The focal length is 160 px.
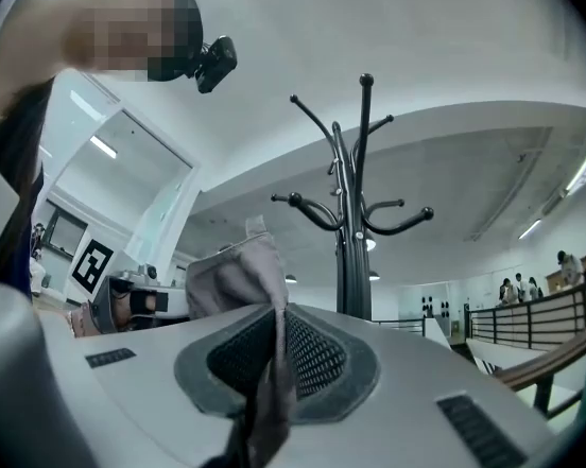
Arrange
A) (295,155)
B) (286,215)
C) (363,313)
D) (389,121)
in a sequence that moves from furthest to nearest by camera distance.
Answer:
(286,215) → (295,155) → (389,121) → (363,313)

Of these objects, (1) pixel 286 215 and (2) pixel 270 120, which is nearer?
(2) pixel 270 120

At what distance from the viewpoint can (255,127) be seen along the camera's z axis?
1.523 meters

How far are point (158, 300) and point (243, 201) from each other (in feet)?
10.957

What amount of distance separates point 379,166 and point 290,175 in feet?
6.127

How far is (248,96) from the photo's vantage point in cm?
123.9

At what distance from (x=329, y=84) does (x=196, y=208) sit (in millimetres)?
1917

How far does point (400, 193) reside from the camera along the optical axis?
2.662m

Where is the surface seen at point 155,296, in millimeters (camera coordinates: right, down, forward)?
(-136, 65, 123)

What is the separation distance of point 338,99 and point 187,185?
1638 millimetres

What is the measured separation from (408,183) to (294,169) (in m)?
2.446

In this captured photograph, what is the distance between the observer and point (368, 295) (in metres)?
0.225

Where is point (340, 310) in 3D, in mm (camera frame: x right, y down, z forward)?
(74, 119, 236)

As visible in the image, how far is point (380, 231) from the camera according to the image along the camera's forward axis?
254mm

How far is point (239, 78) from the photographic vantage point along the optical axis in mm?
1083

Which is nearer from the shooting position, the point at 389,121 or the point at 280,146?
the point at 389,121

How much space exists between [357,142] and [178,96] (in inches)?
78.48

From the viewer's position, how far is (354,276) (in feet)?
0.780

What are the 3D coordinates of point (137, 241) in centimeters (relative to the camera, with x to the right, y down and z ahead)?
(-133.9, 8.3, 103.4)

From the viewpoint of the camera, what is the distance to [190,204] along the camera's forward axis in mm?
1299

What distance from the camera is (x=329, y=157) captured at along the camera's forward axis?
100.0 cm

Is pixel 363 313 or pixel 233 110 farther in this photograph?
pixel 233 110

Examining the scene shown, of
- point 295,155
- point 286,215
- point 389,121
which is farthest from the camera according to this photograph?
point 286,215
